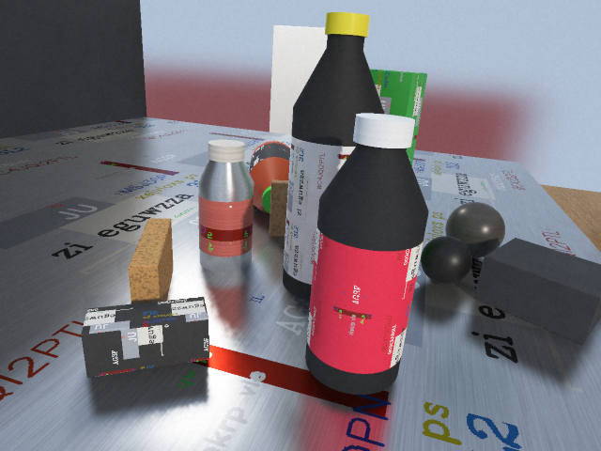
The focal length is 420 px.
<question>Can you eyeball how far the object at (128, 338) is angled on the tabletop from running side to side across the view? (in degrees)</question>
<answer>18°.</answer>
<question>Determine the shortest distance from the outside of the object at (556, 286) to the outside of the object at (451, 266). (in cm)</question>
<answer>1.1 centimeters.</answer>
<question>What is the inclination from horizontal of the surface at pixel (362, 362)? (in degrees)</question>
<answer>90°.</answer>
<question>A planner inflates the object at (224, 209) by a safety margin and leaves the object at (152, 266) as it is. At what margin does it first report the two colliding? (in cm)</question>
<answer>2.4 centimeters.</answer>
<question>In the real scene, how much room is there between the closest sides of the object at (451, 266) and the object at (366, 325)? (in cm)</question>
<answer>9.9 centimeters.</answer>
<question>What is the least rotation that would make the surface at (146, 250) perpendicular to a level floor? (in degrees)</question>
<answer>90°.</answer>
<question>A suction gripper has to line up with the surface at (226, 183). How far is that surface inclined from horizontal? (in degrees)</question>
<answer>63°.</answer>
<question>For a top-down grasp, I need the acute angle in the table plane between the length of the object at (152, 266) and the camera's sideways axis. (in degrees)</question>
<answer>80°.</answer>
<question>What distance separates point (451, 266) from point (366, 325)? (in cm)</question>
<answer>15.7 centimeters.</answer>
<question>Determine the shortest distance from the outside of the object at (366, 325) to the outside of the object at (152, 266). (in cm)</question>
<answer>10.0 centimeters.</answer>
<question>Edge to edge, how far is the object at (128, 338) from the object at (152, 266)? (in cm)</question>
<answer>1.4 centimeters.</answer>
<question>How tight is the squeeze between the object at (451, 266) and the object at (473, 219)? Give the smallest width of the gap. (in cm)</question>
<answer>3.1 centimeters.</answer>
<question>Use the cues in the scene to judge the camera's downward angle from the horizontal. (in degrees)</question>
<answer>21°.</answer>
